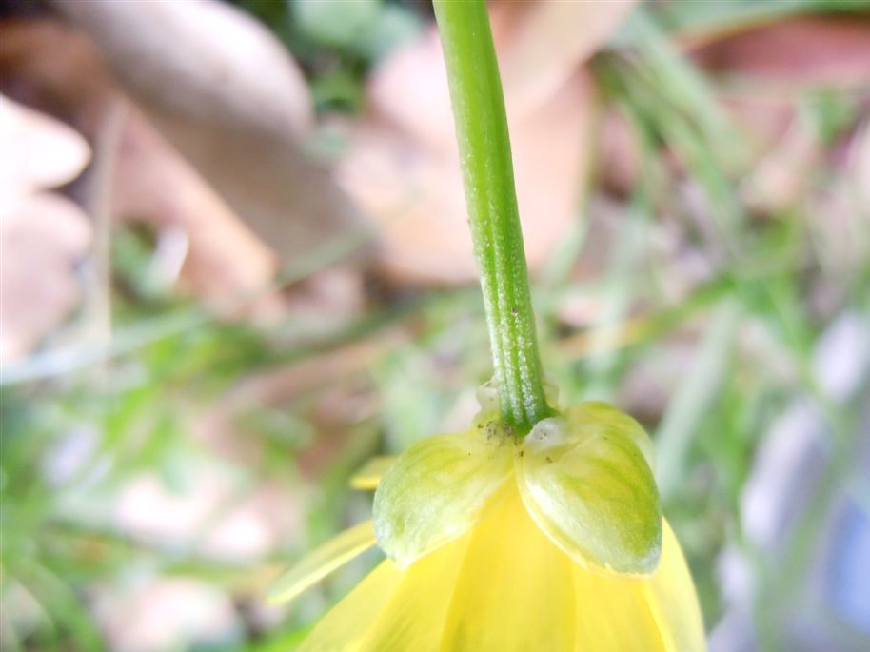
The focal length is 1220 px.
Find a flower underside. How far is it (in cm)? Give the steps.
Position in the image: (549, 482)
Endpoints: (377, 489), (656, 487)
Span in the image = sqrt((656 - 377)**2 + (489 - 487)**2) = 279 px
True span ~ 1.1 cm
Depth = focal length * true span / span in the image = 1220 * 1.1 / 279 = 4.8 cm
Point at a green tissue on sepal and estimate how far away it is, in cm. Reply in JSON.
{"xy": [593, 489], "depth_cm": 4.8}
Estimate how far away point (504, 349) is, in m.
0.05
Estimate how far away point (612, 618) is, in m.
0.05
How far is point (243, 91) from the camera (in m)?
0.07
